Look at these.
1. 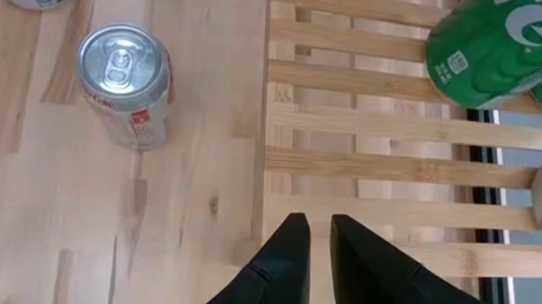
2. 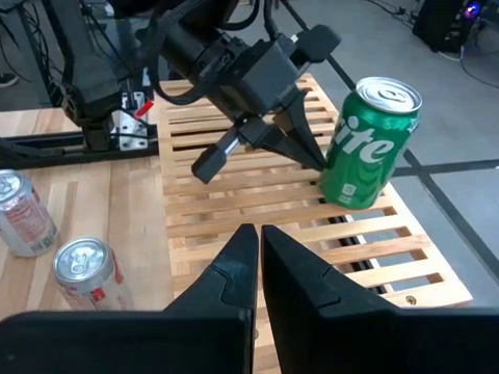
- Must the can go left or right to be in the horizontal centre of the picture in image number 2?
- Left
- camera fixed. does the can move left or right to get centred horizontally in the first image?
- Right
